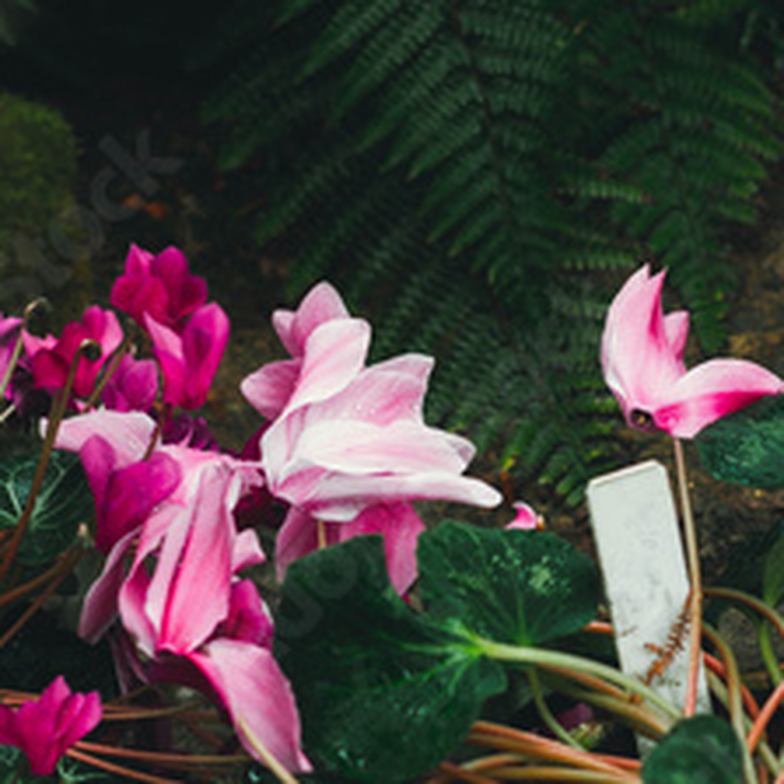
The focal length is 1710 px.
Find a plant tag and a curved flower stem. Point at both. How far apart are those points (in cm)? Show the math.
Plant tag: pixel (645, 579), depth ≈ 53.5 cm
Curved flower stem: pixel (694, 582), depth ≈ 52.5 cm
Gap in the image plane ≈ 1.4 cm
Depth gap = 53.5 - 52.5 = 1.0 cm
Distance = sqrt(gap in the image plane^2 + depth gap^2) = sqrt(1.4^2 + 1.0^2) = 1.7 cm
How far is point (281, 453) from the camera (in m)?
0.525
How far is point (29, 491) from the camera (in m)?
0.584
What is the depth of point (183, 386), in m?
0.563
